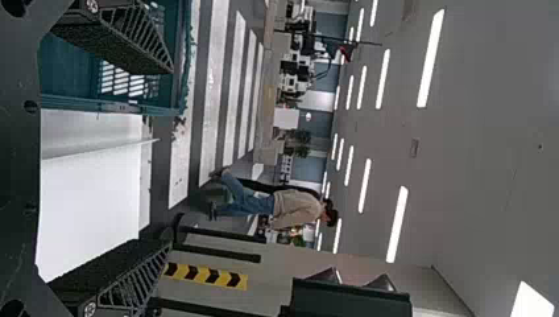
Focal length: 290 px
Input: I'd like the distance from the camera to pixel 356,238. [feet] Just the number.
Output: 21.7
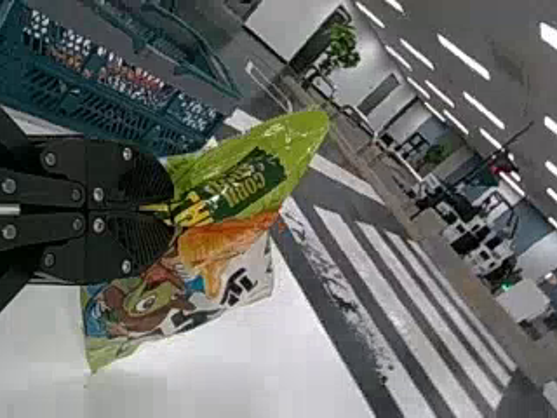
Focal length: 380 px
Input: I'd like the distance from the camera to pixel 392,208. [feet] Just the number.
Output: 21.7
